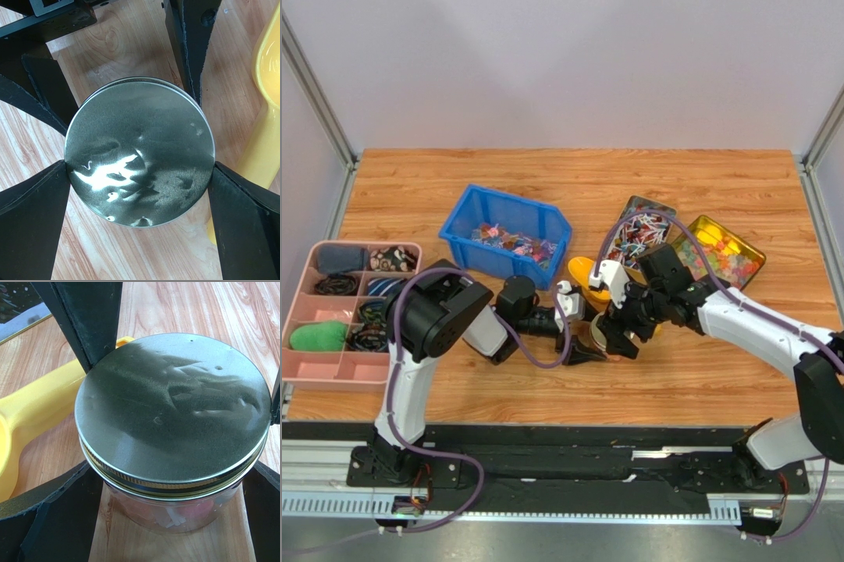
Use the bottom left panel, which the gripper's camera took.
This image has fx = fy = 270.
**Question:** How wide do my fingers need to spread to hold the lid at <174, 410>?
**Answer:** Around 8 centimeters.

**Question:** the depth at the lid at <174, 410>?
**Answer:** Around 10 centimeters.

